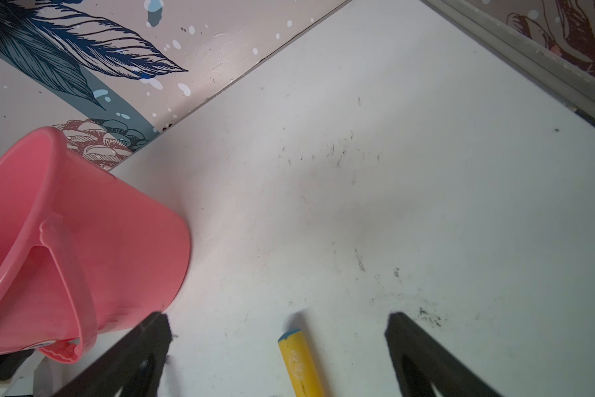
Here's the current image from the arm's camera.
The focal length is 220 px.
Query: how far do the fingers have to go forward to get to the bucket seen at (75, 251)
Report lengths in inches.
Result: 3.0
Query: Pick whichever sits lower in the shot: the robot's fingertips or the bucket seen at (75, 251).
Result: the robot's fingertips
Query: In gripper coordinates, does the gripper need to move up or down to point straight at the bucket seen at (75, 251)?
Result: down
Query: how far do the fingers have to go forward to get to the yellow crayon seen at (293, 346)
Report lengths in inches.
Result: 2.4
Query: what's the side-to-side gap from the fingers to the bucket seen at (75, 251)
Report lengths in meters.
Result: left 0.162
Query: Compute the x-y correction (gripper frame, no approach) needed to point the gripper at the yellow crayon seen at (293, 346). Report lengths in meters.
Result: right 0.013, then down 0.117
